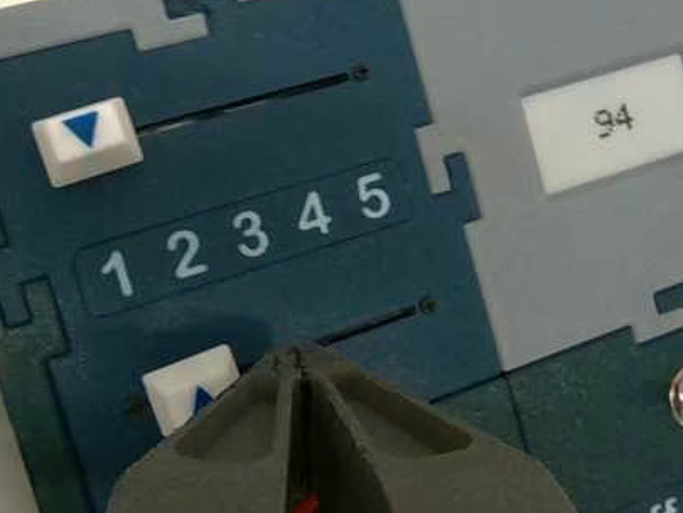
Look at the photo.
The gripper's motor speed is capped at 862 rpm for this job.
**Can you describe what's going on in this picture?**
A dark gray gripper is positioned near the lower of two white sliders on a blue panel printed with numbers, beside a gray section with a small white label or display.

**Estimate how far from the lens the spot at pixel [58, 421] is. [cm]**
14.8

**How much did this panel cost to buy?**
Can't tell from the photo.

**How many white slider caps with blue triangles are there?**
Two.

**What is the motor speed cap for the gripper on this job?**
The motor speed is capped at 862 rpm.

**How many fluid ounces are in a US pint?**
There are 16 US fluid ounces in a US pint.

